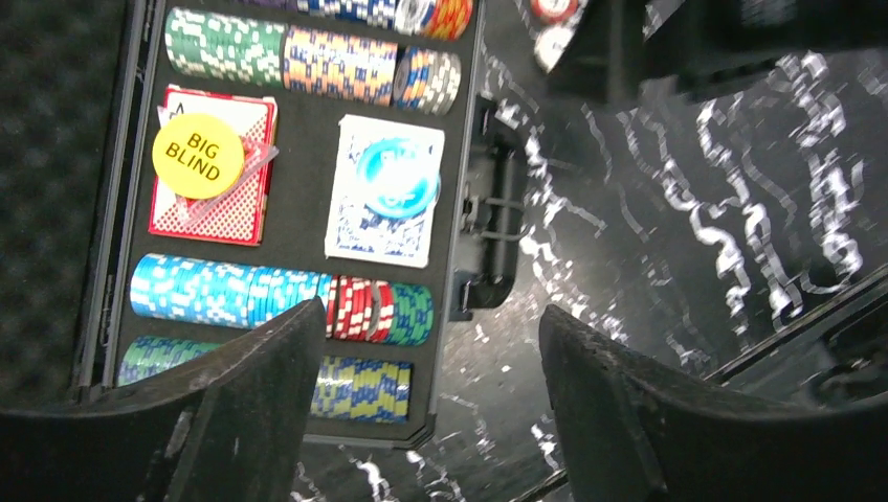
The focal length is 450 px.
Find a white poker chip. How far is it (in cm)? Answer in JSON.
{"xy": [553, 39], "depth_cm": 36.5}
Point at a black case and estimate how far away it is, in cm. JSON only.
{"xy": [479, 206], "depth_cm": 32.9}
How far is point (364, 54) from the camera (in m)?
0.279
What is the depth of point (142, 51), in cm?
27.9
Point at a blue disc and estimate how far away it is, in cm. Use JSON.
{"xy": [396, 167], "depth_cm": 27.5}
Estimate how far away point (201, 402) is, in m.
0.072
